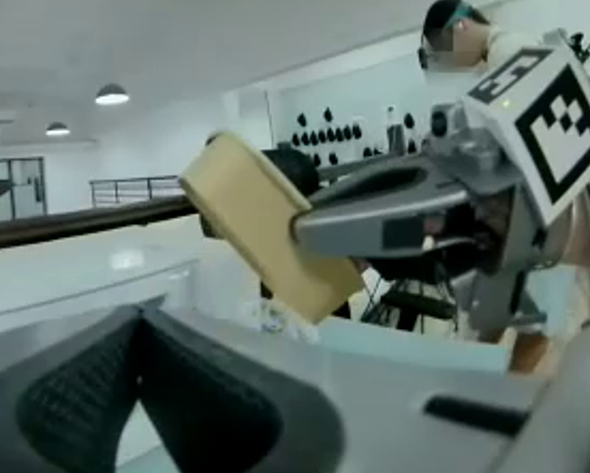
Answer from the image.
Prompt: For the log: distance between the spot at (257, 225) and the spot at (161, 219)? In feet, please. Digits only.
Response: 2.9

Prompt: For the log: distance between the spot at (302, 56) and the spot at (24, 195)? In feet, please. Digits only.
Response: 18.9

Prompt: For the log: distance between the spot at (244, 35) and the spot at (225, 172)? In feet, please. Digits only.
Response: 14.3

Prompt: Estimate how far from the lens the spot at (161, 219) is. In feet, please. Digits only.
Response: 3.3

